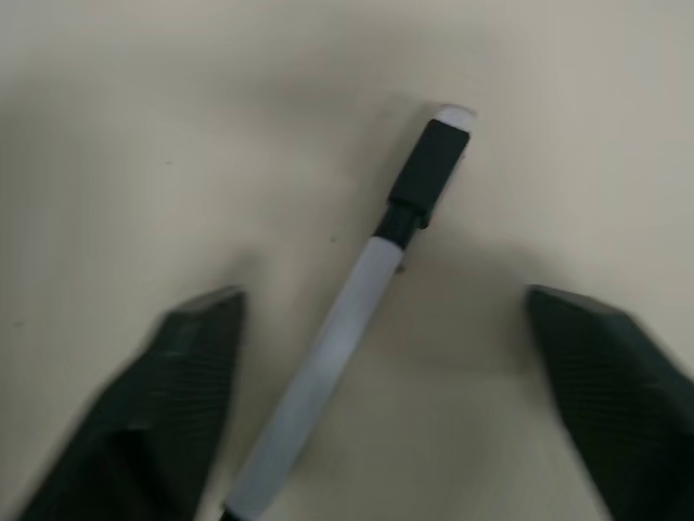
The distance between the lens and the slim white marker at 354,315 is 9.6 cm.
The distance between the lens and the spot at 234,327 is 9.2 cm.
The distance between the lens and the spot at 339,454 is 9.6 cm.
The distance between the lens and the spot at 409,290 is 10.7 cm.
